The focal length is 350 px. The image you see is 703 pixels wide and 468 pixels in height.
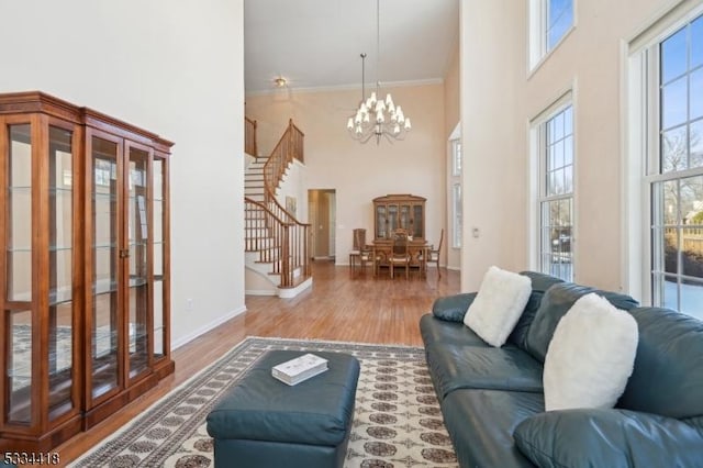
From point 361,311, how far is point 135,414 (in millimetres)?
2962

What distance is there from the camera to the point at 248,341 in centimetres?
354

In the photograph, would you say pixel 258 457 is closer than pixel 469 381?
Yes

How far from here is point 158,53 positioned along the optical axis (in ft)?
10.2

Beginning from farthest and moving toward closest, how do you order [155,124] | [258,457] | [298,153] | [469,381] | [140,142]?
[298,153], [155,124], [140,142], [469,381], [258,457]

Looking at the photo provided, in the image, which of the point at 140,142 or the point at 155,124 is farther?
the point at 155,124

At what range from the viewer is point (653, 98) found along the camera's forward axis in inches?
86.0

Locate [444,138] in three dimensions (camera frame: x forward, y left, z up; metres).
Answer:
(9.50, -2.53, 2.59)

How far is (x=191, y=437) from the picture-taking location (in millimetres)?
1931

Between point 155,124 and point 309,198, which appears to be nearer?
point 155,124

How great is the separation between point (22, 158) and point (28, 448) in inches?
58.5

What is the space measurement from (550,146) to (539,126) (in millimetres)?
292

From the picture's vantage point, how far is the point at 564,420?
103 centimetres

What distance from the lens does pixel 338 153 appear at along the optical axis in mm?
10055

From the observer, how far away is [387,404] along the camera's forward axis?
7.48 ft

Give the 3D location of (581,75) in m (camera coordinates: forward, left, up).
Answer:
(2.82, -1.87, 1.29)

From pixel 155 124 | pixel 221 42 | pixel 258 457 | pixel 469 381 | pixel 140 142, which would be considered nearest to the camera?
pixel 258 457

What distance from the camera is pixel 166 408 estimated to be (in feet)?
7.36

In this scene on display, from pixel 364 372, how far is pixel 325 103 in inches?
347

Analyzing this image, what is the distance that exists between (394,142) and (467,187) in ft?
19.0

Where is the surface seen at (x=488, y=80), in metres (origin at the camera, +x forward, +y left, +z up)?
(4.30, -1.69, 1.89)

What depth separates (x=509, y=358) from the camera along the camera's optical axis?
2008 mm

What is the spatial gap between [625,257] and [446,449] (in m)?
1.69
